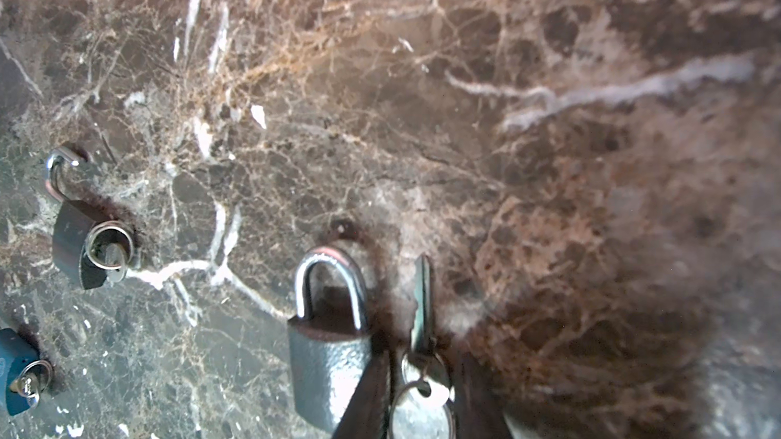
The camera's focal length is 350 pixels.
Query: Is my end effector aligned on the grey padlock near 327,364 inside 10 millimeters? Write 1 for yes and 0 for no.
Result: 0
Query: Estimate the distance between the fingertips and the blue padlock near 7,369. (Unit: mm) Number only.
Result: 274
